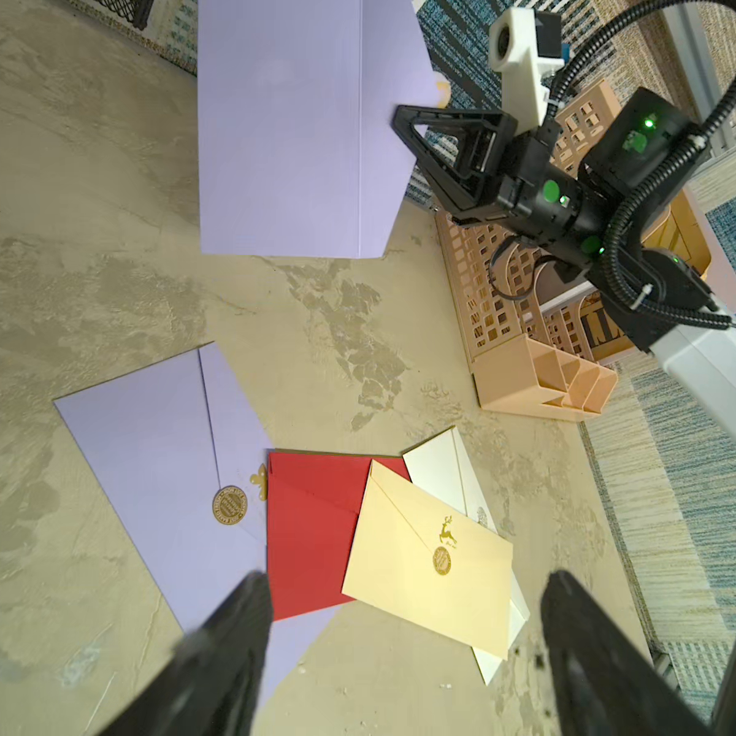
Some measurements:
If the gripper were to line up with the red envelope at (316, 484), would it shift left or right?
left

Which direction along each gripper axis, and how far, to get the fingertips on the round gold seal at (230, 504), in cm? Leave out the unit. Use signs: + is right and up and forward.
-12.9, -13.1, 15.4

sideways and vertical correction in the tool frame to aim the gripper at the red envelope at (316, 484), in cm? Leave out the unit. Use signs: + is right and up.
-8.1, -15.5

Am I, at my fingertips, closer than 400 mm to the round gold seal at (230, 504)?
yep

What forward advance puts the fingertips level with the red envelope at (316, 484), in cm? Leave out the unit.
19.9

